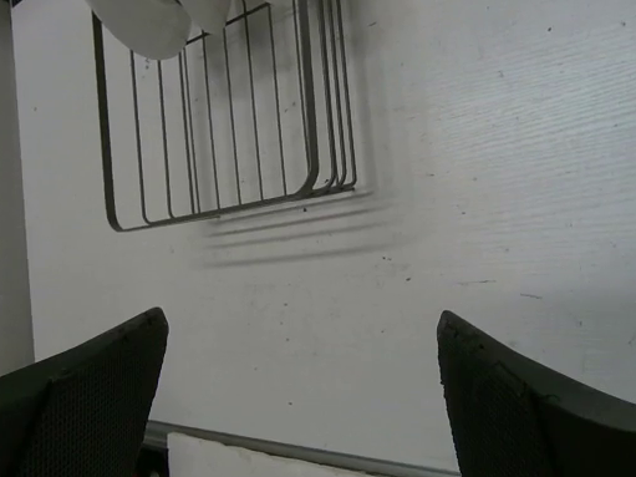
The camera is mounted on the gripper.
What's the depth to the rack at (311, 122)?
38.9 centimetres

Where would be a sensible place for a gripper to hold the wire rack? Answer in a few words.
By its thick outer rim.

Straight-line distance, pixel (371, 16) to the rack at (311, 122)?
12.9 centimetres

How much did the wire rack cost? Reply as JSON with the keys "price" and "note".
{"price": null, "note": "The photo doesn't show what the rack cost."}

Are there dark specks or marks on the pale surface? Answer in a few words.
Yes, several small ones.

